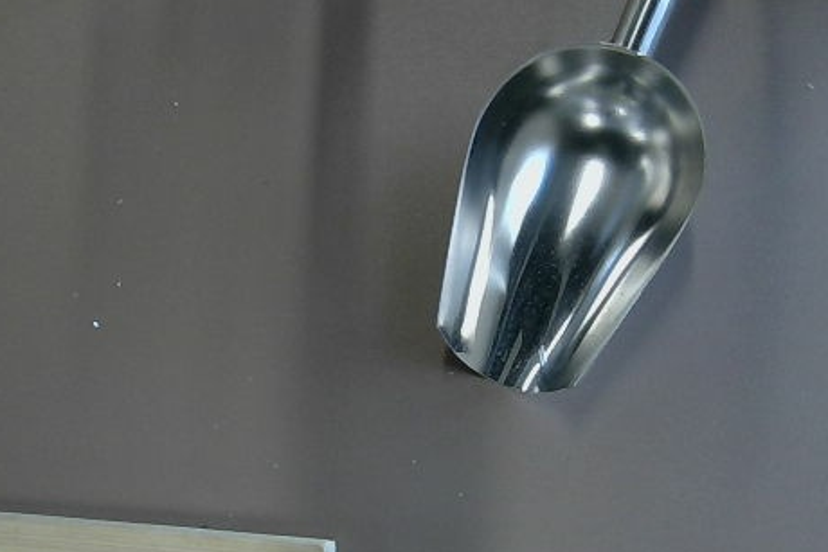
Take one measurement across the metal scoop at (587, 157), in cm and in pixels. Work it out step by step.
Real span ≈ 9.5 cm
Opposite edges: (496, 96), (684, 222)
Apparent span = √((684 - 496)² + (222 - 96)²) = 226 px
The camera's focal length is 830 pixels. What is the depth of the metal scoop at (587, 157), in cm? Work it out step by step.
Distance = focal length · real span / apparent span = 830 · 9.5 / 226 = 34.9 cm
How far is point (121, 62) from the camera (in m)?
0.431
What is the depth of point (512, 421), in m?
0.382
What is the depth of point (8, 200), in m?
0.436
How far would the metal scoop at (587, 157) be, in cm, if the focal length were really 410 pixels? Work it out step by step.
Distance = focal length · real span / apparent span = 410 · 9.5 / 226 = 17.2 cm
